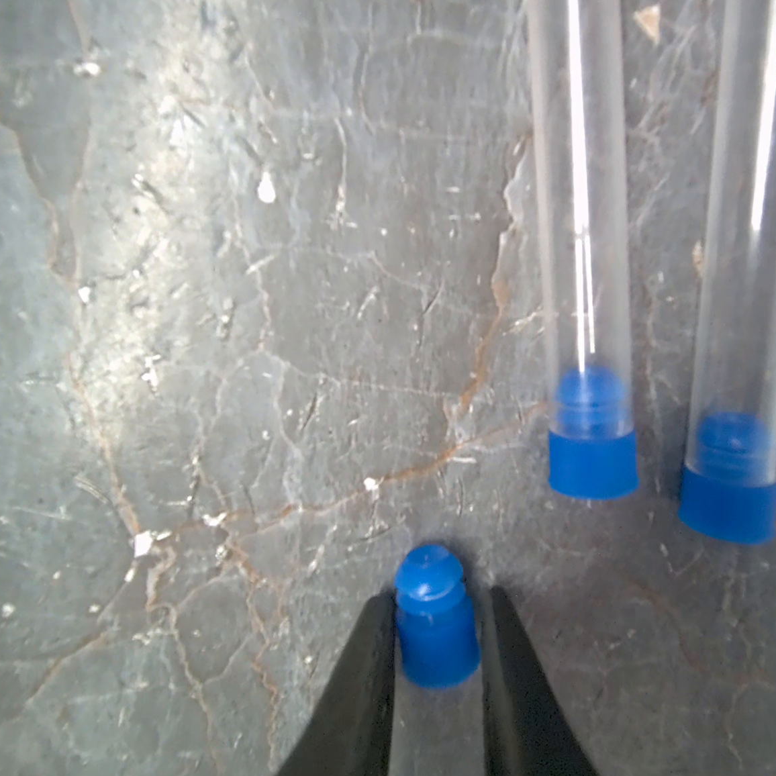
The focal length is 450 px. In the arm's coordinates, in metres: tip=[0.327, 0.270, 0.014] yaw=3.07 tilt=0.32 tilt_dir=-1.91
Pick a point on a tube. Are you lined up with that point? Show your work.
Tube: pixel (774, 15)
Spot straight below the gripper: (434, 631)
Error right in the picture ~ 0.064 m
Error up in the picture ~ 0.114 m
Picture right, in the arm's axes = (cos(yaw), sin(yaw)) = (cos(3.07), sin(3.07)) = (-0.997, 0.072)
Picture up, in the arm's axes = (-sin(yaw), cos(yaw)) = (-0.072, -0.997)
Move = error right * picture right + error up * picture up = 0.064 * (-0.997, 0.072) + 0.114 * (-0.072, -0.997) = (-0.072, -0.109) m
New position = tip + move = (0.327, 0.270) + (-0.072, -0.109) = (0.255, 0.161) m
Distance to move = sqrt((-0.072)**2 + (-0.109)**2) = 0.131 m
Lined up (within 0.02 m)? 0.131 >= 0.02, so no
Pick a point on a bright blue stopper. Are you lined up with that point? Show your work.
Bright blue stopper: pixel (730, 494)
Spot straight below the gripper: (434, 631)
Error right in the picture ~ 0.055 m
Error up in the picture ~ 0.031 m
Picture right, in the arm's axes = (cos(yaw), sin(yaw)) = (cos(3.07), sin(3.07)) = (-0.997, 0.072)
Picture up, in the arm's axes = (-sin(yaw), cos(yaw)) = (-0.072, -0.997)
Move = error right * picture right + error up * picture up = 0.055 * (-0.997, 0.072) + 0.031 * (-0.072, -0.997) = (-0.057, -0.027) m
New position = tip + move = (0.327, 0.270) + (-0.057, -0.027) = (0.270, 0.243) m
Distance to move = sqrt((-0.057)**2 + (-0.027)**2) = 0.063 m
Lined up (within 0.02 m)? 0.063 >= 0.02, so no
